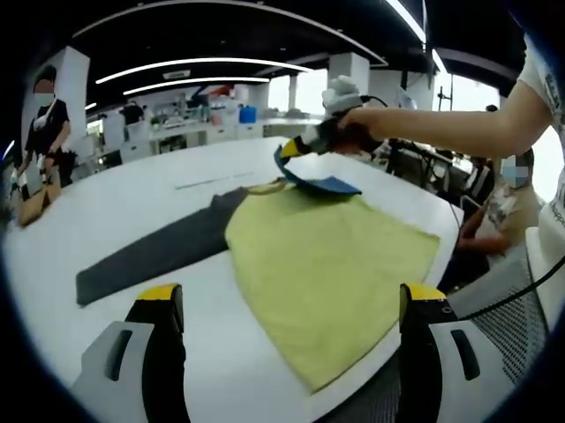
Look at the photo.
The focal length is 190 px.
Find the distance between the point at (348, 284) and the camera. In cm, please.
22.8 cm
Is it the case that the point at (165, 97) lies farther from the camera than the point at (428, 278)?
Yes
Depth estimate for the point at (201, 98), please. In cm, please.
479.5 cm
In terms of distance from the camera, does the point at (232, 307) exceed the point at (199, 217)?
No
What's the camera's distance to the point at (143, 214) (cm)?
34.7 cm
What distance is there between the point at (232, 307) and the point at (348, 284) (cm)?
15.1 cm
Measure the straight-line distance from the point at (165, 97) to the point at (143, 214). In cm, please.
638.5 cm
